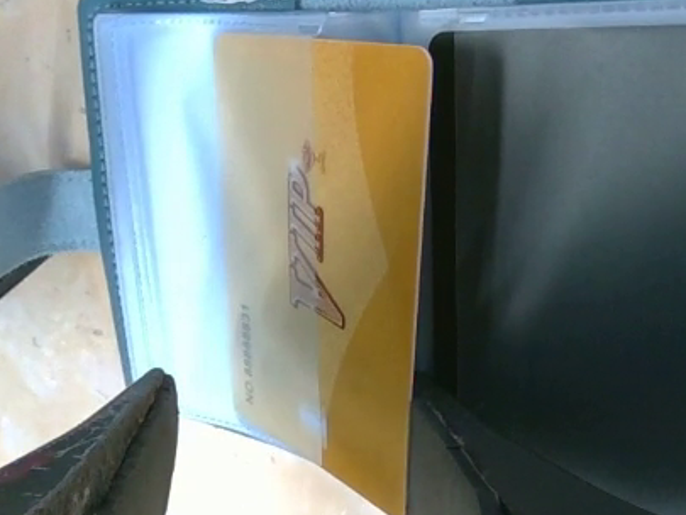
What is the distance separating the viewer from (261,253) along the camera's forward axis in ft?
0.479

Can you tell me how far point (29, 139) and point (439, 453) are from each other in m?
0.140

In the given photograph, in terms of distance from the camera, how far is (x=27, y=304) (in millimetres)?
210

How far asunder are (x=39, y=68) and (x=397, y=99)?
0.108 m

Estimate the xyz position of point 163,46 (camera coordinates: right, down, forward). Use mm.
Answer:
(-37, -43, 149)

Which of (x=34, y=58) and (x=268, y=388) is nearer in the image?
(x=268, y=388)

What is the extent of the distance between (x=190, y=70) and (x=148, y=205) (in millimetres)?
34

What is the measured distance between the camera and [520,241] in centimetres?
12.4

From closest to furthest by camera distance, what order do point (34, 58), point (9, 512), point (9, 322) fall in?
1. point (9, 512)
2. point (34, 58)
3. point (9, 322)

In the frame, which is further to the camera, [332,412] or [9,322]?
[9,322]

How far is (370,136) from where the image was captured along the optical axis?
122 millimetres

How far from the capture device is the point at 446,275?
0.432 feet

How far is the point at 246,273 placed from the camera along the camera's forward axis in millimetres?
150

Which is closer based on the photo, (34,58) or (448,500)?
(448,500)

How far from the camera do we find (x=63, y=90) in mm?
179

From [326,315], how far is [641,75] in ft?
0.219

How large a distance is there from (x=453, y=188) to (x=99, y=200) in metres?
0.088

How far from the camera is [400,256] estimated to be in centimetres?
12.4

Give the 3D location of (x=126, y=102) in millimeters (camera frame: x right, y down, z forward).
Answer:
(-47, -33, 158)

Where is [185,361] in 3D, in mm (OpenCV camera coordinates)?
(-38, 25, 172)

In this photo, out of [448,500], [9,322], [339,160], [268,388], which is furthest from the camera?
[9,322]

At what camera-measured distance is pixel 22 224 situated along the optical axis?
0.176m

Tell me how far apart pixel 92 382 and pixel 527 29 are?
0.502ft
